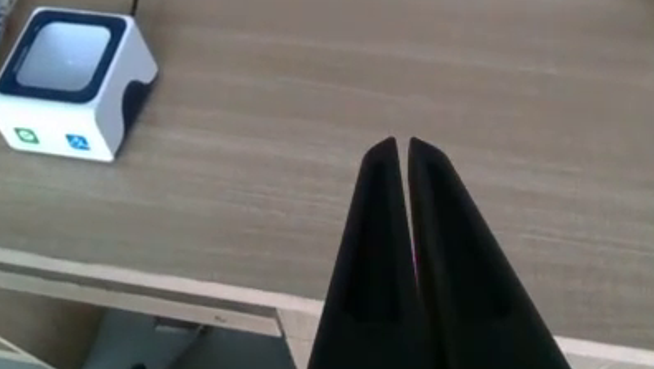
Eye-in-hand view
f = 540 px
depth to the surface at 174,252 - 42 cm
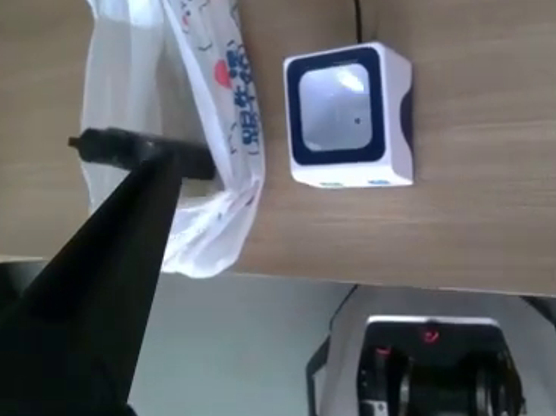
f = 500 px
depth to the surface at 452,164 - 40 cm
